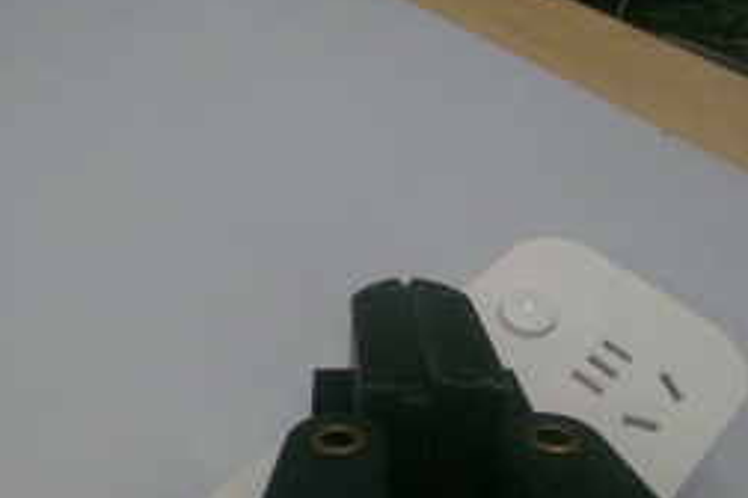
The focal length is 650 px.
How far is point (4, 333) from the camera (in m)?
0.201
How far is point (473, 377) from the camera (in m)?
0.075
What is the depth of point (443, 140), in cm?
25.8
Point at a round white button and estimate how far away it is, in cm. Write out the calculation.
Location: (526, 306)
Edges: (500, 312), (556, 312)
Size in pixels = 556 − 500 = 56 px
Actual size ≈ 1.4 cm
Depth = focal length × actual size / size in pixels = 650 × 1.4 / 56 = 16.2 cm
